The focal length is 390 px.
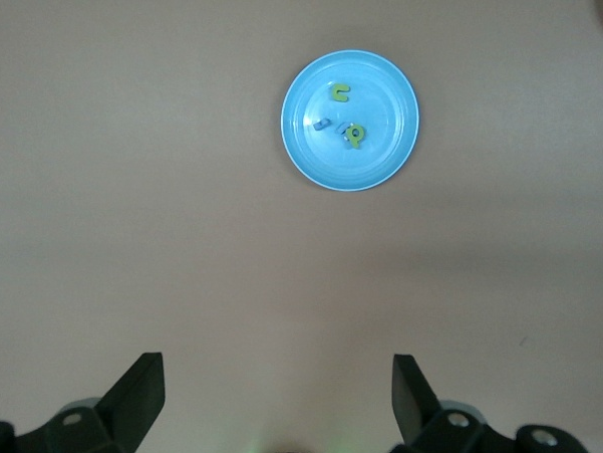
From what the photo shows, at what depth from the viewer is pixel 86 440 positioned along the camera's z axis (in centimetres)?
9.4

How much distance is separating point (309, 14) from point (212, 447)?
0.757 meters

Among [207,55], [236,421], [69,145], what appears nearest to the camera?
[207,55]

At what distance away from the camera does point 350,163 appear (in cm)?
59.4

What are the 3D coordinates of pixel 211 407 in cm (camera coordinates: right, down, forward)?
(-16.4, 32.8, 70.1)

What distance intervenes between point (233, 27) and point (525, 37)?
1.384 feet

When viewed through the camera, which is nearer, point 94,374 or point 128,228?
point 128,228

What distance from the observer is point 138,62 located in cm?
59.3

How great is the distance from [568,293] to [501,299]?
4.18 inches

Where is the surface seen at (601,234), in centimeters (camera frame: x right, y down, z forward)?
(46.8, 1.3, 60.0)

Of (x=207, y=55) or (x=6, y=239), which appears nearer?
(x=207, y=55)

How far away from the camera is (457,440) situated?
0.314 feet

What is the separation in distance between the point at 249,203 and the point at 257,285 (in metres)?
0.138

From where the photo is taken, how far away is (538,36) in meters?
0.550

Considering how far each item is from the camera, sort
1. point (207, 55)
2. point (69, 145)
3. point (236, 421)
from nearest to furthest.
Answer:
point (207, 55)
point (69, 145)
point (236, 421)

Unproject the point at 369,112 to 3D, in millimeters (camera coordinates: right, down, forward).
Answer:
(102, -169, 579)

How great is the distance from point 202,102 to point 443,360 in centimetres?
57.6

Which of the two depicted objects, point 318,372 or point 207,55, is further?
point 318,372

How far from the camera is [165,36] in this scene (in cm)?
58.3

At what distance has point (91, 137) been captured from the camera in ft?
2.032

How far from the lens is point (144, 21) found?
0.581 m

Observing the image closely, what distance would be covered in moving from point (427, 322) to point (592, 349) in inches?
10.82

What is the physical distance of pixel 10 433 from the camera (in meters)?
0.102
